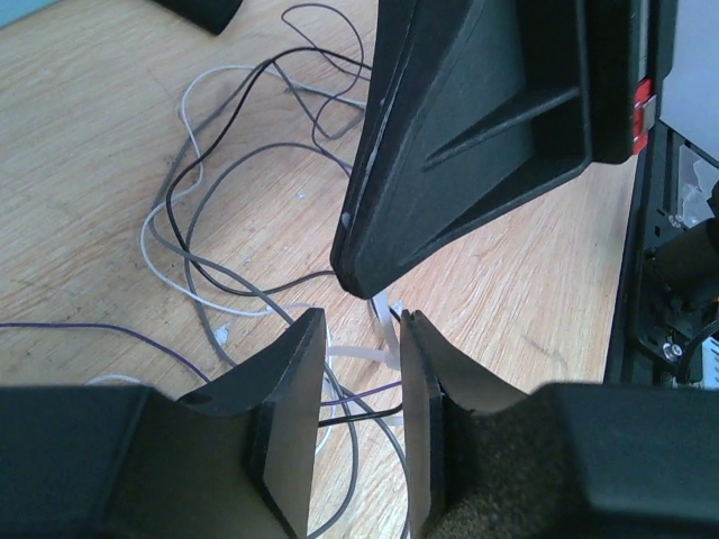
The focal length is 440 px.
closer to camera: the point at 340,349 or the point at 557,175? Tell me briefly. Going with the point at 557,175.
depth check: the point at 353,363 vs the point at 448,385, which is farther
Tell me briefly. The point at 353,363 is more distant.
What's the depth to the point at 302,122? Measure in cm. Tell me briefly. About 36.3 centimeters from the camera.
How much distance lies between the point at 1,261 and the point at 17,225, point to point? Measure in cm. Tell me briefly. Roughly 2.3 centimeters.
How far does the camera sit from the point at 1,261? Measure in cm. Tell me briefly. The point at 1,261 sits about 23.0 centimeters away.
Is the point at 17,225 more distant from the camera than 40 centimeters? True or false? False.
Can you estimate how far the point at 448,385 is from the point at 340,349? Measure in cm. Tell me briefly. Roughly 19.7 centimeters in a straight line.
